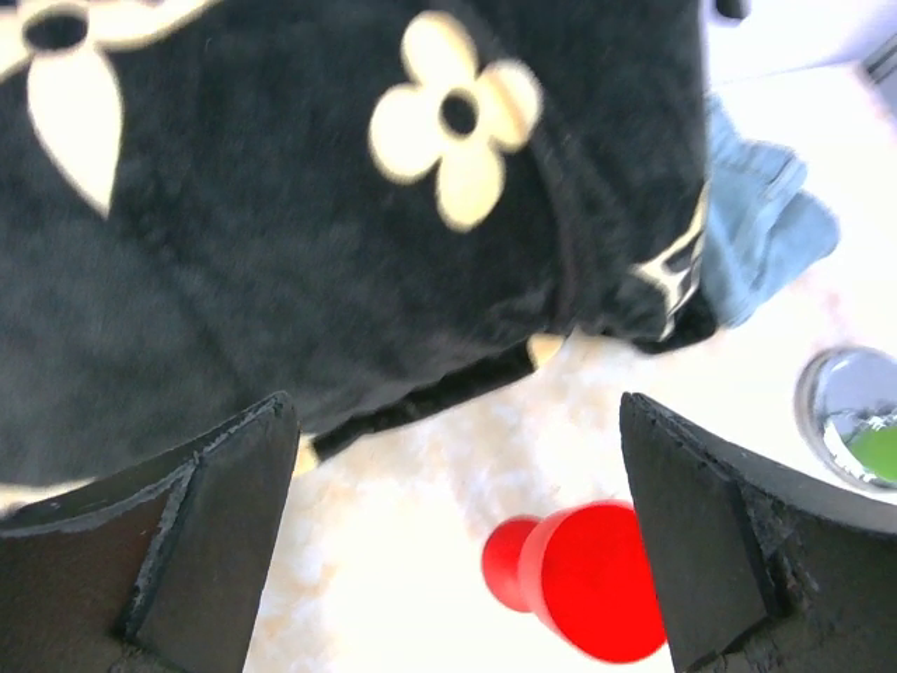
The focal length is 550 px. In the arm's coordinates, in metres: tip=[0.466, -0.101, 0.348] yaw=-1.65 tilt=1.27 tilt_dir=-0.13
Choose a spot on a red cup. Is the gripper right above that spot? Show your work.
Red cup: pixel (575, 567)
Spot straight below the gripper: (394, 512)
Error right in the image ≈ 0.092 m
Error up in the image ≈ -0.041 m
Image right, in the arm's axes = (cos(yaw), sin(yaw)) = (cos(-1.65), sin(-1.65)) = (-0.079, -0.997)
Image up, in the arm's axes = (-sin(yaw), cos(yaw)) = (0.997, -0.079)
Move = error right × image right + error up × image up = 0.092 × (-0.079, -0.997) + (-0.041) × (0.997, -0.079) = (-0.048, -0.088) m
Target = tip + move = (0.466, -0.101) + (-0.048, -0.088) = (0.418, -0.189) m
Distance to move = √((-0.048)² + (-0.088)²) = 0.100 m
Lined up (within 0.02 m)? 0.100 ≥ 0.02, so no
